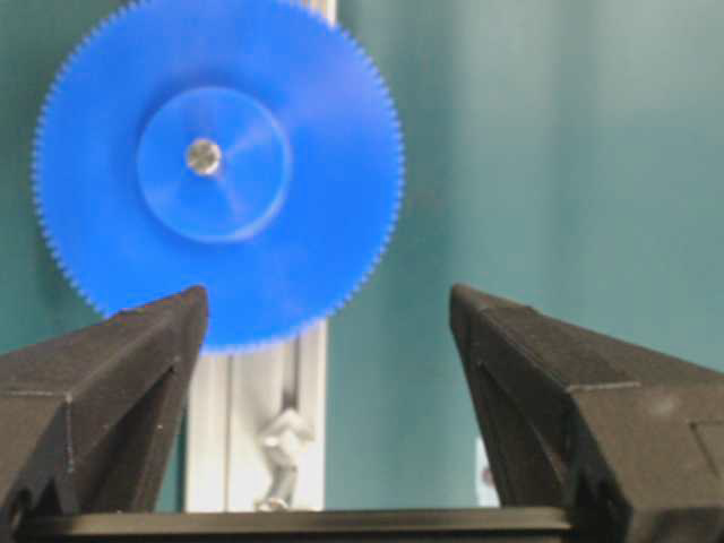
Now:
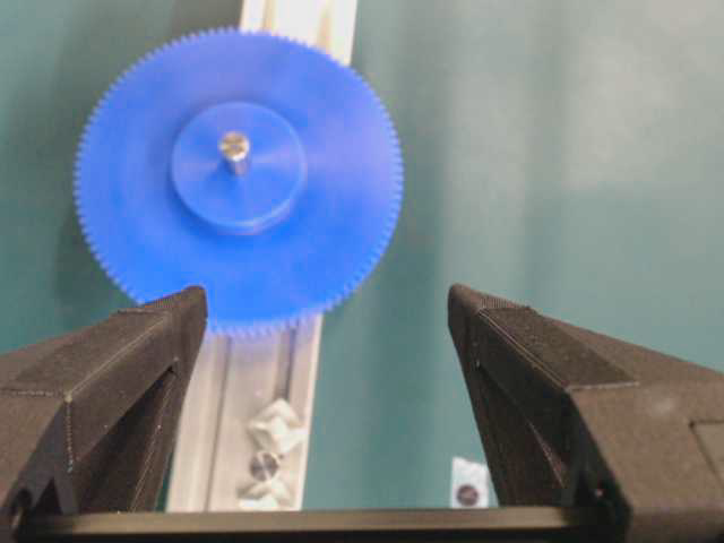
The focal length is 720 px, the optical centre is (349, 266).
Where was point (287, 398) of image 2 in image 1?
[297, 409]
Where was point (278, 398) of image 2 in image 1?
[287, 409]
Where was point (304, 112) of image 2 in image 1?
[284, 88]
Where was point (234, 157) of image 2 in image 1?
[205, 171]
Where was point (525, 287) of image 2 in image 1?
[553, 251]
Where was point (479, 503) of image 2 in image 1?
hidden
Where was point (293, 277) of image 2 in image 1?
[288, 288]
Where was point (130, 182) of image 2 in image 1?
[96, 194]
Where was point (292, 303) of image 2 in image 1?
[290, 318]
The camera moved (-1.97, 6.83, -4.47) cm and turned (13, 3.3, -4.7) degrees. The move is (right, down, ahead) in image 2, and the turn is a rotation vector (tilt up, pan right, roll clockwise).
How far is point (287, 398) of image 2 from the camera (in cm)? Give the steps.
Match in image 1: (297, 409)
Lens distortion: small
Corrected for the turn = (297, 409) rotated by (-13, -3.3, 4.7) degrees = (230, 584)
Shift in y = 584 − 398 = 186 px
Pixels from centre = 584 − 266 = 318 px
Depth = (focal length × move down − pixels from centre × move ahead) ÷ shift = (720 × 6.83 − 318 × (-4.47)) ÷ 186 = (4917.6 − (-1421.46)) ÷ 186 = 6339.06 ÷ 186 = 34.1 cm
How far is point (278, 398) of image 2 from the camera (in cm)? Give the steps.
Match in image 1: (287, 409)
Lens distortion: small
Corrected for the turn = (287, 409) rotated by (-13, -3.3, 4.7) degrees = (219, 584)
Shift in y = 584 − 398 = 186 px
Pixels from centre = 584 − 266 = 318 px
Depth = (focal length × move down − pixels from centre × move ahead) ÷ shift = (720 × 6.83 − 318 × (-4.47)) ÷ 186 = (4917.6 − (-1421.46)) ÷ 186 = 6339.06 ÷ 186 = 34.1 cm
